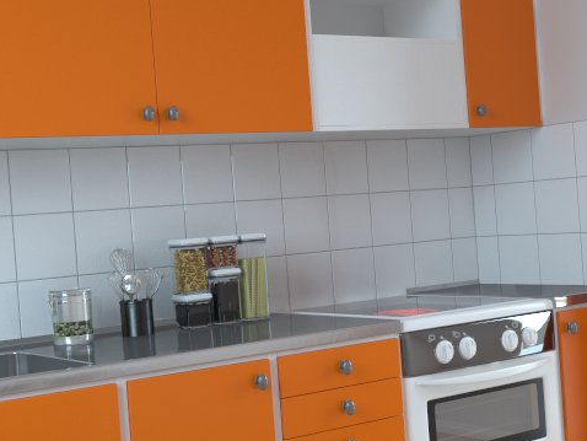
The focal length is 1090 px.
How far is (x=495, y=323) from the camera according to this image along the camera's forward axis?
3185mm

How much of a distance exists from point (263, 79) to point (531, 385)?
121 centimetres

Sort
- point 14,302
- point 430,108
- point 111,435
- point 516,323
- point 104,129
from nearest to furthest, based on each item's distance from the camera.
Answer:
1. point 111,435
2. point 104,129
3. point 14,302
4. point 516,323
5. point 430,108

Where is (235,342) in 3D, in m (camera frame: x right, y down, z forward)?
(-0.15, 0.30, 2.72)

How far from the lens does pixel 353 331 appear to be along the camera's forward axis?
113 inches

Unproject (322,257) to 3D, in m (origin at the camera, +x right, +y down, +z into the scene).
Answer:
(0.10, 0.12, 3.67)

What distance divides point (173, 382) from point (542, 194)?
69.9 inches

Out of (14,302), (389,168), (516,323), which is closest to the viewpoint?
(14,302)

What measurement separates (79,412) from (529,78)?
2.09 metres

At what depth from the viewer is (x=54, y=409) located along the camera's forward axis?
238cm

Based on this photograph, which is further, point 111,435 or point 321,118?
point 321,118

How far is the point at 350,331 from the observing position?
2874 mm

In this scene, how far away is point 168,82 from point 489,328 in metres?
1.15

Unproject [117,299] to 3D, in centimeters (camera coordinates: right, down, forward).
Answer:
(-52, 23, 322)

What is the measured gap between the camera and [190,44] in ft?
9.79

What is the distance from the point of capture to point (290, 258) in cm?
360

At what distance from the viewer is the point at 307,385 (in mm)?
2786

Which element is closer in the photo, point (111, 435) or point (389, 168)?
point (111, 435)

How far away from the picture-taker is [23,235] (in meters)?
3.05

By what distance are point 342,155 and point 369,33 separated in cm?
45

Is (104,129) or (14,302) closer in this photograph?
(104,129)

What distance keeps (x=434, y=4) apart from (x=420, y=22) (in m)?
0.08

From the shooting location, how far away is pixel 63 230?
10.3 feet
